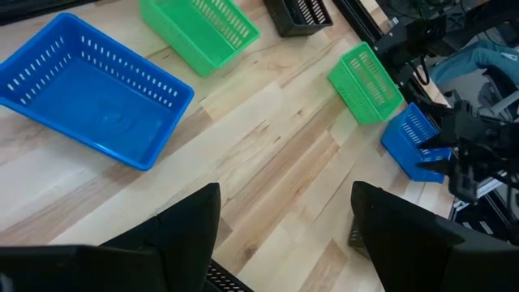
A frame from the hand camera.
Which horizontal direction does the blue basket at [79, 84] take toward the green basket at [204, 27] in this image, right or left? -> right
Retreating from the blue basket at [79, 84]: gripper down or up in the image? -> down
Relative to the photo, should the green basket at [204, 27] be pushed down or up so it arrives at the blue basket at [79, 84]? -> down
